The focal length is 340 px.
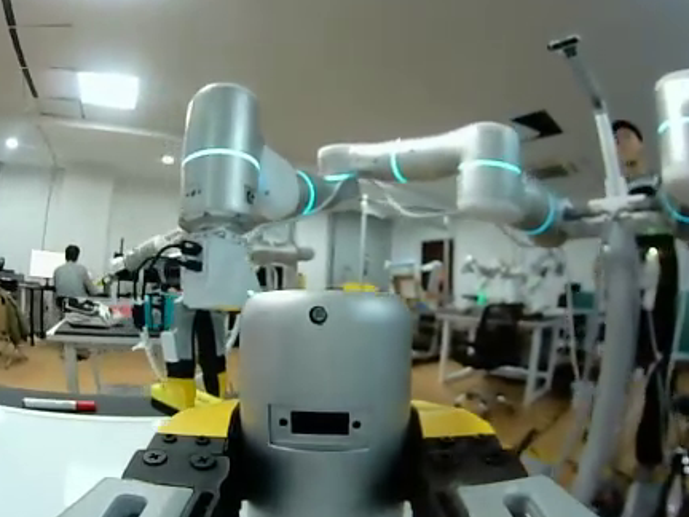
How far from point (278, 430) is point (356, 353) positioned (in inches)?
1.08

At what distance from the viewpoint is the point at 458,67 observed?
2.175 meters

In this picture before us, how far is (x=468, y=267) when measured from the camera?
3.584m

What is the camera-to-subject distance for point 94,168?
359.3cm

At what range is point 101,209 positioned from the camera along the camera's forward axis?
3.654m

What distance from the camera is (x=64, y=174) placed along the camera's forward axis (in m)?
3.326

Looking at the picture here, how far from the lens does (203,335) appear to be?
36.9 cm

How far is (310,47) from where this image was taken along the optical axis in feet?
6.828

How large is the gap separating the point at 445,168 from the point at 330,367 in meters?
0.630

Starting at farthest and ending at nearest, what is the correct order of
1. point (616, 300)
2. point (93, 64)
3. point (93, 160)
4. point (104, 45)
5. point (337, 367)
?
point (93, 160) > point (93, 64) > point (104, 45) > point (616, 300) > point (337, 367)

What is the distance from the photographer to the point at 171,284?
346 millimetres

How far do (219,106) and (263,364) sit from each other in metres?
0.374

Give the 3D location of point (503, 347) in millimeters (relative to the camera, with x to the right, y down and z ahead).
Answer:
(1294, 716, 2472)

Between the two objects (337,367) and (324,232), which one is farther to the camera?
(324,232)

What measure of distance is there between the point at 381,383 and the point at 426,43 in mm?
2482

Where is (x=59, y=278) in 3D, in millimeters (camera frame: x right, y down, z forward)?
(-3132, 220, 2748)

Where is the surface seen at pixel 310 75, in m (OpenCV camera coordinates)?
(-0.268, -1.490, 2.461)

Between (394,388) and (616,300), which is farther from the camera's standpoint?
(616,300)

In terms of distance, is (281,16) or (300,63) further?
(300,63)

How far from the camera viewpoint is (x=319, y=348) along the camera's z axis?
0.250 feet

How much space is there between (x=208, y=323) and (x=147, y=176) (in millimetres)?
4682

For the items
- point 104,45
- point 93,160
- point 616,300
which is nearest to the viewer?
point 616,300

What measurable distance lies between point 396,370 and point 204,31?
2.556 metres
